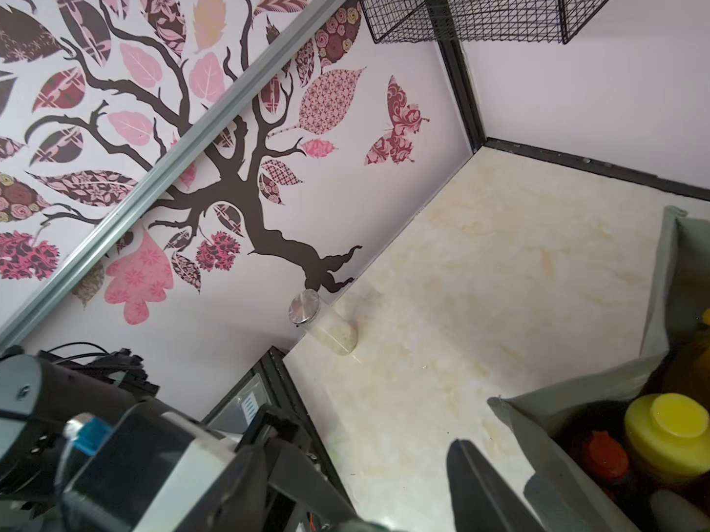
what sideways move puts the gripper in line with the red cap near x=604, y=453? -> 199 millimetres right
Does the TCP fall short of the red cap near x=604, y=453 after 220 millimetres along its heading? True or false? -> False
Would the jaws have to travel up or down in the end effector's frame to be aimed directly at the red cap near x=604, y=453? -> Down
